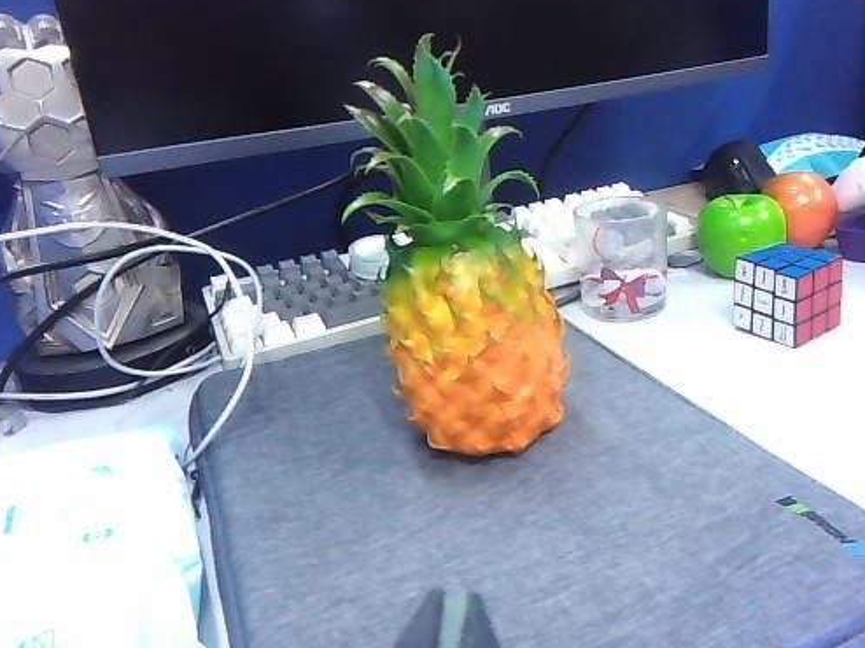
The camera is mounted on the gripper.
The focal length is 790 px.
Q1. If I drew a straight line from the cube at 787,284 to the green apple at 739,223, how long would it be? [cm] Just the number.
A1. 14.1

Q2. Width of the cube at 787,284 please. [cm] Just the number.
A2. 7.9

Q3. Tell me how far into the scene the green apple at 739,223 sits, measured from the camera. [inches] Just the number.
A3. 28.1

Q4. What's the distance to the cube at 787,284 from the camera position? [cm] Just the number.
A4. 58.3

